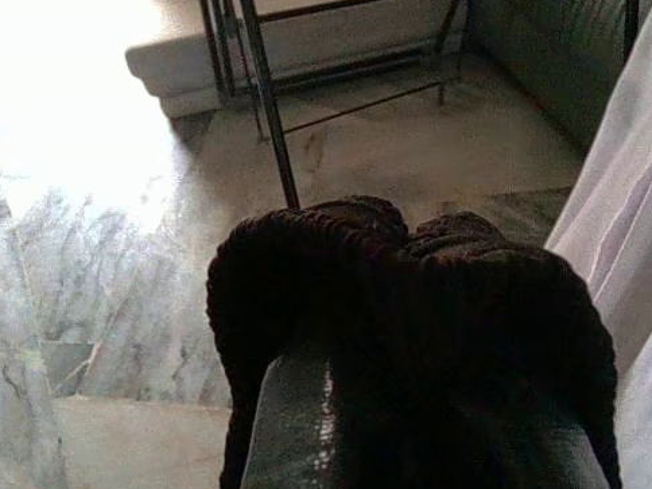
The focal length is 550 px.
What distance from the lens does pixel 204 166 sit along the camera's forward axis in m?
1.150

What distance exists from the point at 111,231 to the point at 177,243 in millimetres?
137

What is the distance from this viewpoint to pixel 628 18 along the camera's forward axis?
0.732 meters

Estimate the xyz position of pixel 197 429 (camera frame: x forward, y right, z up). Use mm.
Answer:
(776, -177, -255)

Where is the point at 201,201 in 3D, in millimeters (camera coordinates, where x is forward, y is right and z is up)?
(1080, -241, 84)

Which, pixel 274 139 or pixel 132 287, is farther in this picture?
pixel 132 287

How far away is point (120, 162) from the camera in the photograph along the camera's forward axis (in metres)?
1.180

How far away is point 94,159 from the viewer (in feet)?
3.914

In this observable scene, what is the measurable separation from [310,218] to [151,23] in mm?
1278

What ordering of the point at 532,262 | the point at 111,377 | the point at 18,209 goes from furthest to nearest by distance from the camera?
the point at 18,209 → the point at 111,377 → the point at 532,262

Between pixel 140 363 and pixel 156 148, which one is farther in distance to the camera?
pixel 156 148

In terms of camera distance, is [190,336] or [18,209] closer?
[190,336]

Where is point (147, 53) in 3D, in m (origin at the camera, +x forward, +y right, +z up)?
(1.141, -0.368, 0.396)

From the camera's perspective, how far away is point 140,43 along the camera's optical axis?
1.131m

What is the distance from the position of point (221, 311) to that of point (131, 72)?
1.214 m

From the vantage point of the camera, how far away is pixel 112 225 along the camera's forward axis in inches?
41.42

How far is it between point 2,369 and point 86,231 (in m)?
0.287

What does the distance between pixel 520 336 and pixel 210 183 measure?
108.2 cm

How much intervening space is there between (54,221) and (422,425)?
114.0 cm

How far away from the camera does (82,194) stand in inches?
44.03

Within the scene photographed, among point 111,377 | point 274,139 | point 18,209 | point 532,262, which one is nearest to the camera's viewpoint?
point 532,262

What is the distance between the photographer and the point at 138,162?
3.856 feet

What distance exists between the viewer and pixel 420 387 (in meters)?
0.064
